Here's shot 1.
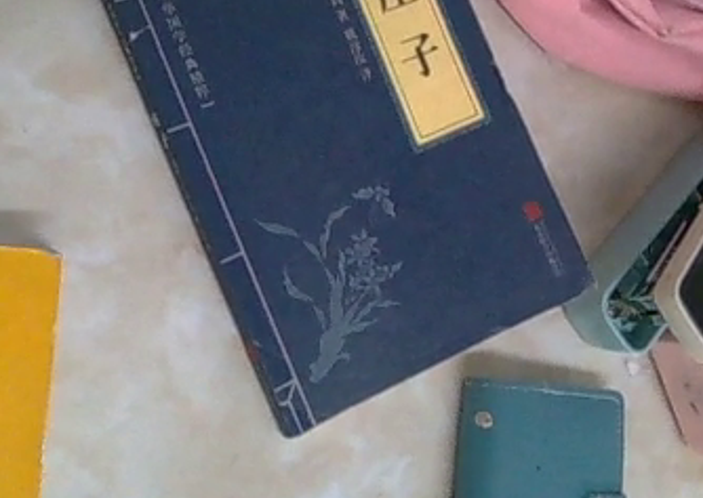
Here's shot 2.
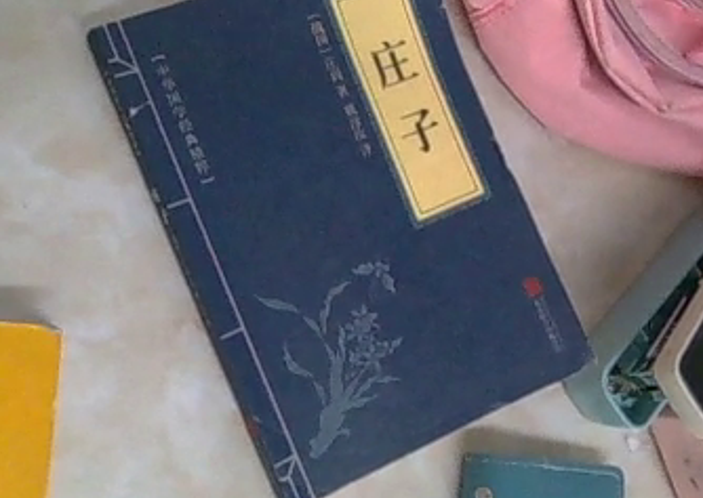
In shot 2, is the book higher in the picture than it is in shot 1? no
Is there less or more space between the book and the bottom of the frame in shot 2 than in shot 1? less
